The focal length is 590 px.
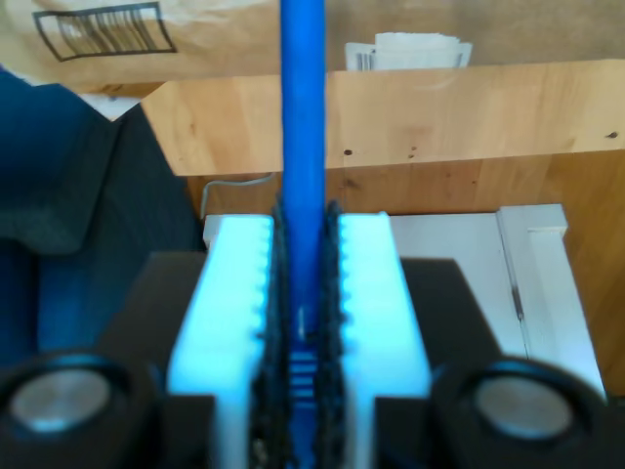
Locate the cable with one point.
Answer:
[304,98]

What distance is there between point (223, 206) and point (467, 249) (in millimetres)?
745

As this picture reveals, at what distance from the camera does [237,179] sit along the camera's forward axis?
173.0 cm

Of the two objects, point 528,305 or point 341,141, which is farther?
point 528,305

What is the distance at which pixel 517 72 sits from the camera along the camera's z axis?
0.47 metres

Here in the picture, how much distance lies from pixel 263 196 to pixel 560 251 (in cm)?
88.2

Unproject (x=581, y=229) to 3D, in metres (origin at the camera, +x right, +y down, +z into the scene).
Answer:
(0.823, -0.010, 1.882)

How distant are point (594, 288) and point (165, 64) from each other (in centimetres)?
208.9

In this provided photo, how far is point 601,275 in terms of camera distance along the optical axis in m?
2.06

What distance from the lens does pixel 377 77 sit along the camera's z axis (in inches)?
18.82

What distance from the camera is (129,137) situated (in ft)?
3.89

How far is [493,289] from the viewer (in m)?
1.67

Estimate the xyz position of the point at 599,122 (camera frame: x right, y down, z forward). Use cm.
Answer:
(24.1, -9.5, 51.6)

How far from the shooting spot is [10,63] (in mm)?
350

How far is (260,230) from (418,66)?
0.927 ft

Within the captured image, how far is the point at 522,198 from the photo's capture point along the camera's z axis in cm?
179.0

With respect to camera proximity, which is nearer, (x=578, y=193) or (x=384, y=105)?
(x=384, y=105)

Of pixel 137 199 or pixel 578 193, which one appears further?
pixel 578 193
